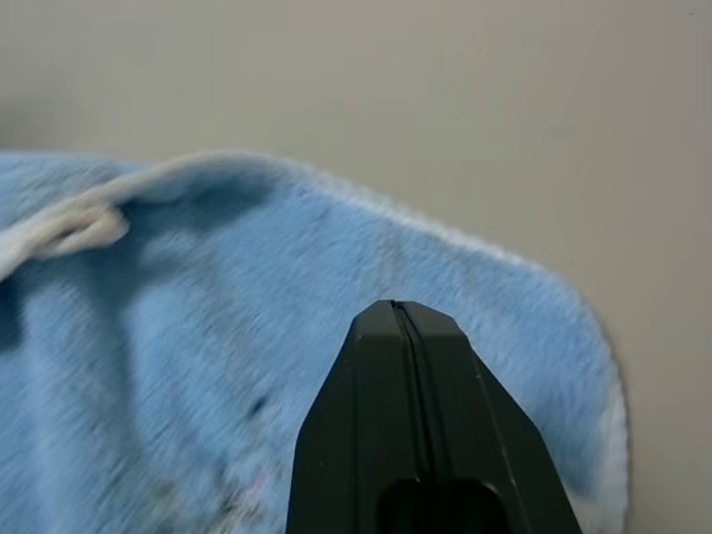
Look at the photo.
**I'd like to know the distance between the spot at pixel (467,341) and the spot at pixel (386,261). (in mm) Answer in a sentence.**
My estimate is 73 mm.

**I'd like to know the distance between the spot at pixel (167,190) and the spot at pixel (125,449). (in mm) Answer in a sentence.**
My estimate is 72 mm.

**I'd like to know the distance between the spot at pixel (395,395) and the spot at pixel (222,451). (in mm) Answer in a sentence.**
My estimate is 61 mm.

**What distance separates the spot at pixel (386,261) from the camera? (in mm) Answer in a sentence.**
Its depth is about 148 mm.

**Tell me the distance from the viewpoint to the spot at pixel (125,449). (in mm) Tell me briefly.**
Somewhere near 108 mm.

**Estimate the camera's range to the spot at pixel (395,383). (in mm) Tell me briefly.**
Approximately 69 mm.

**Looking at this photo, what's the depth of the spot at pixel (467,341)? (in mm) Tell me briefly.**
Close to 77 mm.

